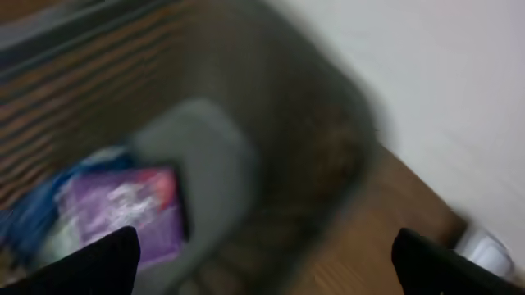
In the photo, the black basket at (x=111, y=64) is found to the left of the gripper.
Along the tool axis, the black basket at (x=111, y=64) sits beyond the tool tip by 0.210 m.
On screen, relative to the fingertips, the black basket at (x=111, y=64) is higher.
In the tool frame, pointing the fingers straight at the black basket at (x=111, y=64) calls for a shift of 0.156 m left and 0.030 m up.
